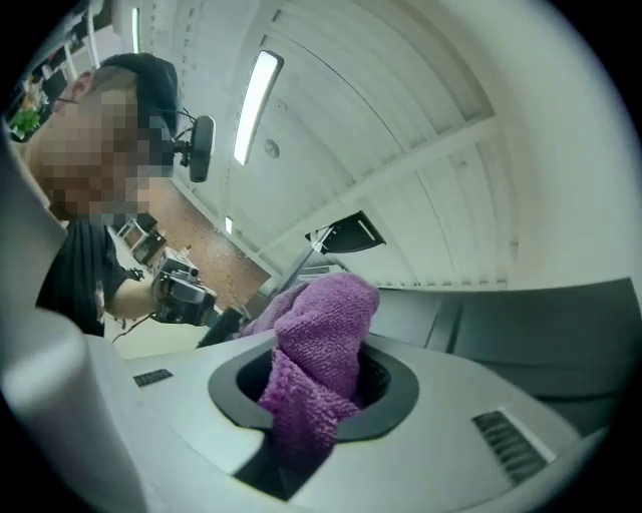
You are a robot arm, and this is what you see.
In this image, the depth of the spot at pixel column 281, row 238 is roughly 11 feet.
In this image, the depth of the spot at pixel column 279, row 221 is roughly 10 feet.
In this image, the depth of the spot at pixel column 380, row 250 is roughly 7 feet.
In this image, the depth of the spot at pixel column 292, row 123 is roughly 4 feet.
